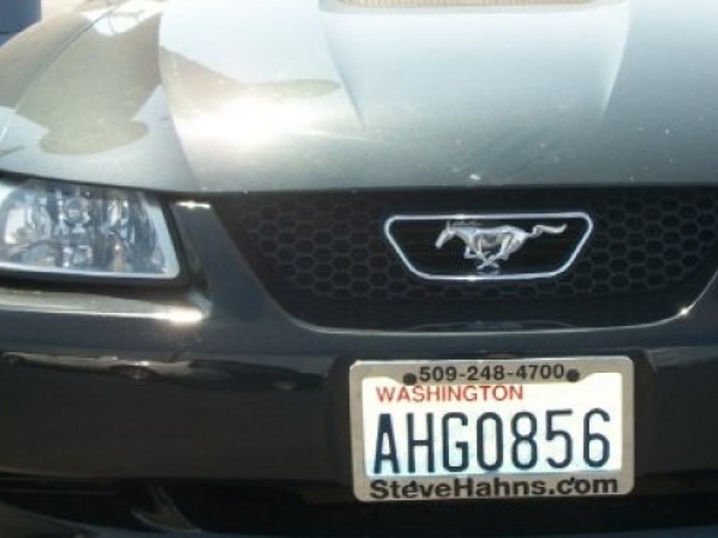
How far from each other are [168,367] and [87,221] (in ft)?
0.91

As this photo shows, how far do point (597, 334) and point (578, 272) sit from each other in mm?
107

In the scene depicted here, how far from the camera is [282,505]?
210cm

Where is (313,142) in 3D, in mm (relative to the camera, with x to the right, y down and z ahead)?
(-63, -176, 2108)

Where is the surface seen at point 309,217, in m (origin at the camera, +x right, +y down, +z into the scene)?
(-0.07, -0.07, 2.06)

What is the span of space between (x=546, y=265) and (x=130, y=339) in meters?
0.56

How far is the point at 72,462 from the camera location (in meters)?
2.06

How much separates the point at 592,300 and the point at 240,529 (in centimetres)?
57

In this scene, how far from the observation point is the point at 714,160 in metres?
2.06

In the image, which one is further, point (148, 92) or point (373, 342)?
point (148, 92)

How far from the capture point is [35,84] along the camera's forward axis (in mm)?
2480

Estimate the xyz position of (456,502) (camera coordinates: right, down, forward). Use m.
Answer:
(0.13, 0.31, 2.01)

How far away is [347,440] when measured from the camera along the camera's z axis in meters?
1.98

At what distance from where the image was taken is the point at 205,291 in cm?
205

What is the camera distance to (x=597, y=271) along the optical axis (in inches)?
79.5

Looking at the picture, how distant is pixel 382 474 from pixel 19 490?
1.79 feet

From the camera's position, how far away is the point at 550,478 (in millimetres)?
1979

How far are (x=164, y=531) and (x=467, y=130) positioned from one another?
0.69m

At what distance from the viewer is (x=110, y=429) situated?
6.66 feet
